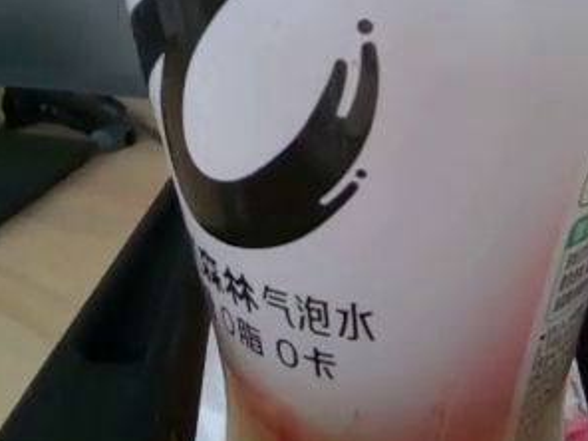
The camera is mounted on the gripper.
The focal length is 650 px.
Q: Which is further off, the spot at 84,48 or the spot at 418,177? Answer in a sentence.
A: The farther one is the spot at 84,48.
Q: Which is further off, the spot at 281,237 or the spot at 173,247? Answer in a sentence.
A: The farther one is the spot at 173,247.
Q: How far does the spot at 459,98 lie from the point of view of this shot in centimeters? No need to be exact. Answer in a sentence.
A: I'd estimate 6 centimeters.
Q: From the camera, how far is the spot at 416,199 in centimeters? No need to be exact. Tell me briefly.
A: About 7 centimeters from the camera.
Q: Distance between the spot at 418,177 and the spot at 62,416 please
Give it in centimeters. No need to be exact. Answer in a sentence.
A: That's roughly 5 centimeters.
